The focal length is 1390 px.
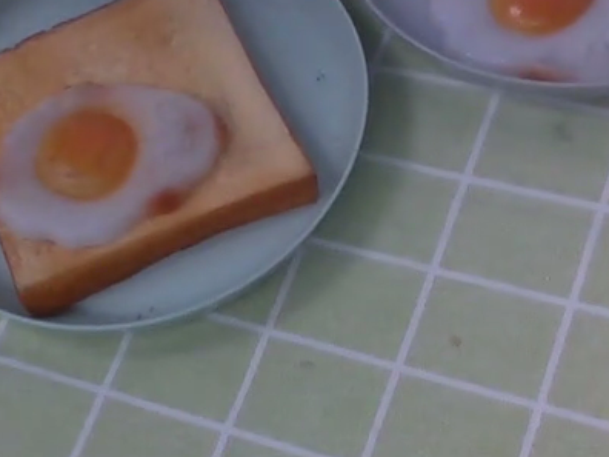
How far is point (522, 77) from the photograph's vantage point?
20.38 inches

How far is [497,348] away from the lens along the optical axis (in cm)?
48.0

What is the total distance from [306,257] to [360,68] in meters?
0.07

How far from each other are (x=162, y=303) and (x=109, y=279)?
0.070 feet

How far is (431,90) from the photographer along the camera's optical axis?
538 millimetres

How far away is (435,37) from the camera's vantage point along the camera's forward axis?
53.9 centimetres

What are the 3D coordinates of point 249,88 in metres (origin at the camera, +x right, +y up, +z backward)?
(-0.021, 0.052, -0.525)

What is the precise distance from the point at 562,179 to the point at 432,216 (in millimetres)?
47

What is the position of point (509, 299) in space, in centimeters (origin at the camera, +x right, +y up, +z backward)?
(7.0, -2.5, -48.9)

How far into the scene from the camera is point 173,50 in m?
0.54

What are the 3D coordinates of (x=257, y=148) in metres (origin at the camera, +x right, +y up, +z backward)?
(-0.017, 0.029, -0.510)

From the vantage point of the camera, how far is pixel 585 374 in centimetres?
47.1

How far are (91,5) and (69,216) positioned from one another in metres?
0.12

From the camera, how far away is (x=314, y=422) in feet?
1.55

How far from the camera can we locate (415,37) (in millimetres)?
531

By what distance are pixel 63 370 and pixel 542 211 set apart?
0.18 m

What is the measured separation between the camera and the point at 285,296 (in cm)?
50.0
